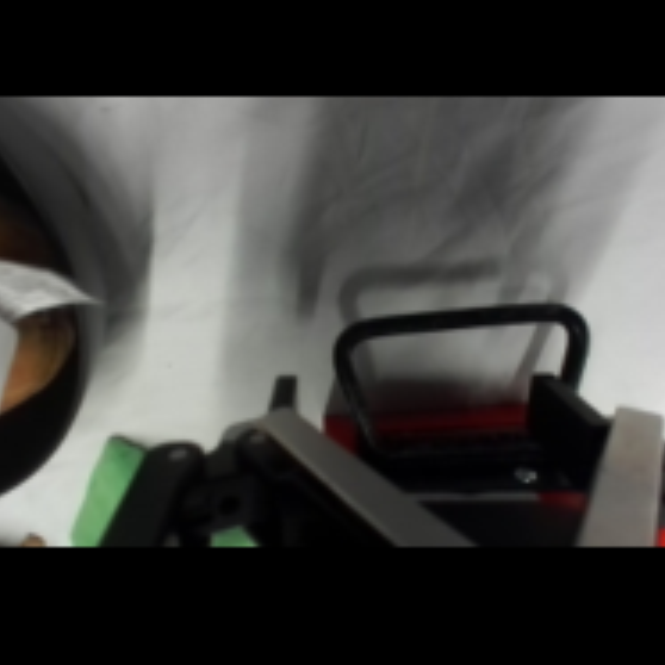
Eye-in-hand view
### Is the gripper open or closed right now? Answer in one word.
Open

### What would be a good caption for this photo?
A robot gripper reaches toward a red and black object with a looped handle.

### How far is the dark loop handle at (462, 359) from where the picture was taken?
That's 21.4 centimetres.

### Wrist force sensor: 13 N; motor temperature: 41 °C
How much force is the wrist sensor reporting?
13 N

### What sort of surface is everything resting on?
Everything is on a pale, slightly wrinkled surface that looks like cloth.

